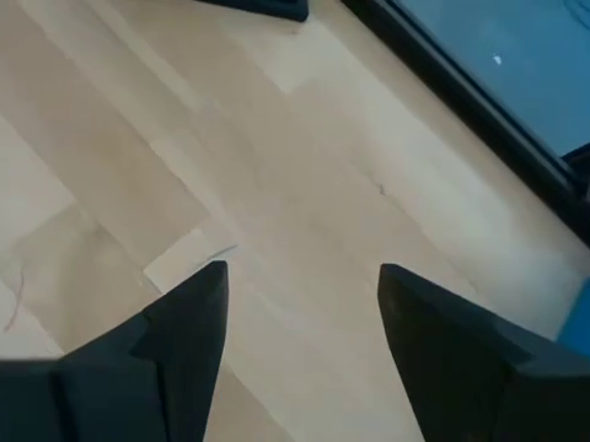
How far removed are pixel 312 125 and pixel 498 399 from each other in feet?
0.697

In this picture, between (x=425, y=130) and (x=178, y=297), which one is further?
(x=425, y=130)

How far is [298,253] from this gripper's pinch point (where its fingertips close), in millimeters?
112

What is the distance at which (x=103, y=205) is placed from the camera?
0.634ft

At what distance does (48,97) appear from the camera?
7.93 inches

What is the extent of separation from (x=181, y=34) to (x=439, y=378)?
24.3 cm

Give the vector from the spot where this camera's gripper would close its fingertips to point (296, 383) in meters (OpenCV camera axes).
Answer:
(-0.001, 0.062, 0.088)

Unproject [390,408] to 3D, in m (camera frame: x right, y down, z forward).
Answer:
(0.049, 0.097, 0.210)

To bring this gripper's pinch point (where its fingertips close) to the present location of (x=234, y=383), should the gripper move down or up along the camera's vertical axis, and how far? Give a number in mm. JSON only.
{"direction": "down", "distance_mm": 59}

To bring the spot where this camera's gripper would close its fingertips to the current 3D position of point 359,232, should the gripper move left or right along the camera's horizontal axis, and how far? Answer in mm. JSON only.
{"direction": "right", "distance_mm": 36}

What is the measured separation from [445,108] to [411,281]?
0.790 ft

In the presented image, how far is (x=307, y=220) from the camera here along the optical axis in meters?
0.231

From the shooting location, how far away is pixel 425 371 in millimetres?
84

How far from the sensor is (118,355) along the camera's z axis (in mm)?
59

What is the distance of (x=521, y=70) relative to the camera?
1837 mm

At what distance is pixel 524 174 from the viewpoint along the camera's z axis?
0.301m

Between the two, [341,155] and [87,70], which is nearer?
[87,70]

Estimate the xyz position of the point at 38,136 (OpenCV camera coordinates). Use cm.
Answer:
(-13.1, -4.3, 19.3)

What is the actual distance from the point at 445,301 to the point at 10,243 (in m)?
0.184

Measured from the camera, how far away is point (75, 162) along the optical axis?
19.5 centimetres

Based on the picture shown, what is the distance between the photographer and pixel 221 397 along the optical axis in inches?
7.22

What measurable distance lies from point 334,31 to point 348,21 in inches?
0.67

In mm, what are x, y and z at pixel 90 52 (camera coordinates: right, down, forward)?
(-118, -97, 219)

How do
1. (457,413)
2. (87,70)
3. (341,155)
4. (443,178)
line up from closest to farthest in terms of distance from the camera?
(457,413) < (87,70) < (341,155) < (443,178)

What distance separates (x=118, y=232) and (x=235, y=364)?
0.086 m

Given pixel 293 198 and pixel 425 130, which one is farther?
pixel 425 130

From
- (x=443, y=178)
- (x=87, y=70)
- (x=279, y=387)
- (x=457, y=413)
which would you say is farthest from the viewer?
(x=443, y=178)
